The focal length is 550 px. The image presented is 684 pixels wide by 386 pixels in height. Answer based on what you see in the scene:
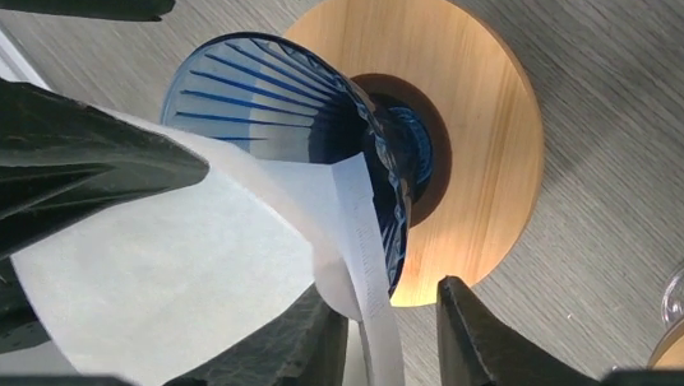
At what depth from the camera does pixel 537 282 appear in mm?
279

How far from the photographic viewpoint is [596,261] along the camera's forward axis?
0.26 metres

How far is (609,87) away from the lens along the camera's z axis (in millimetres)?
245

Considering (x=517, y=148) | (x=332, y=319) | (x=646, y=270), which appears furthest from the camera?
(x=646, y=270)

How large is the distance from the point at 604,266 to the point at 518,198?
0.361 feet

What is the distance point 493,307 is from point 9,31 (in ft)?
1.40

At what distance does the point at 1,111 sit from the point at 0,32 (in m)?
0.43

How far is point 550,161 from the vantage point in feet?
0.87

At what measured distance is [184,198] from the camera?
165mm

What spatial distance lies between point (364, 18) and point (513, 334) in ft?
0.45

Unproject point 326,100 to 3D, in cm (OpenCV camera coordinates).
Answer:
(-0.5, -3.2, 19.4)

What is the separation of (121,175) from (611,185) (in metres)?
0.21

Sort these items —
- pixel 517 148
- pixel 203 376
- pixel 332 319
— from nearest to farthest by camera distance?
1. pixel 203 376
2. pixel 332 319
3. pixel 517 148

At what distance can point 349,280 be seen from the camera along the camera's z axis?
13.9 centimetres

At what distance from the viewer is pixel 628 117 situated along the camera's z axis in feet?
0.80

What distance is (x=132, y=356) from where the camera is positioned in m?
0.15

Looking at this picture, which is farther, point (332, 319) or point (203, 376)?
point (332, 319)

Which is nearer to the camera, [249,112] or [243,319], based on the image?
[243,319]

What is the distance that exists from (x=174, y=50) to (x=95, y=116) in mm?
267

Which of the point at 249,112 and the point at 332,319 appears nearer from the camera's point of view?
the point at 332,319

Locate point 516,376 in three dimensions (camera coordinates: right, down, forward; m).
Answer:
(0.025, 0.026, 0.075)

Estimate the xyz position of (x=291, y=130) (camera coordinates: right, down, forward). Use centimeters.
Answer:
(-1.8, -2.2, 20.4)

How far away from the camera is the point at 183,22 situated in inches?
14.62
